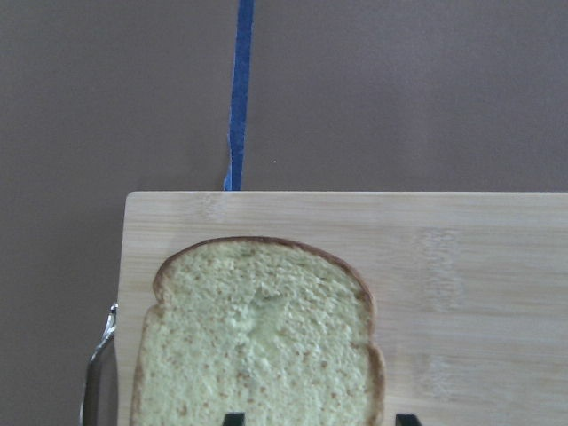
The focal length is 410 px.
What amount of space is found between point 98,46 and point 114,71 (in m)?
0.022

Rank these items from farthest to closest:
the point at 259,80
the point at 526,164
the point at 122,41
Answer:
1. the point at 122,41
2. the point at 259,80
3. the point at 526,164

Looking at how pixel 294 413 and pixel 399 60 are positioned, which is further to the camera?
pixel 399 60

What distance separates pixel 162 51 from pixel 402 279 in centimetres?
19.3

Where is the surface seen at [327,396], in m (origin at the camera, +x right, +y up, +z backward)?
(0.018, -0.079, -0.175)

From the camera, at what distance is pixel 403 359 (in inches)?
7.43

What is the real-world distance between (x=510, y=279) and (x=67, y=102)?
27.2cm

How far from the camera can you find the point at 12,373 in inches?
9.66

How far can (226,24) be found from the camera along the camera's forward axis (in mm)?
245

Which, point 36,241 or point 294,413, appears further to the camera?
point 36,241

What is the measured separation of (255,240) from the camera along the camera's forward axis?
0.189 meters

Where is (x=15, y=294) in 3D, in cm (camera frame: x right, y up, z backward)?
(-16.6, -5.1, -25.2)

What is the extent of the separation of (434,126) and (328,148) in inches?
2.19

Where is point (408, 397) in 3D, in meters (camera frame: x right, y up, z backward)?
(0.056, -0.084, -0.186)

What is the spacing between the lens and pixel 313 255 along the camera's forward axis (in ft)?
0.597

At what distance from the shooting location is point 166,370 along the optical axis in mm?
190

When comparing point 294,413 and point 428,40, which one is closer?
point 294,413

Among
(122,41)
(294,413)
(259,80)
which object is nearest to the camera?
(294,413)

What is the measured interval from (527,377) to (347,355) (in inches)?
3.18

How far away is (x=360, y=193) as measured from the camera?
0.202 metres

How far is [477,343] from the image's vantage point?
0.184 m

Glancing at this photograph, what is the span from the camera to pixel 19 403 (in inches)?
9.53

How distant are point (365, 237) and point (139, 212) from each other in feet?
0.399
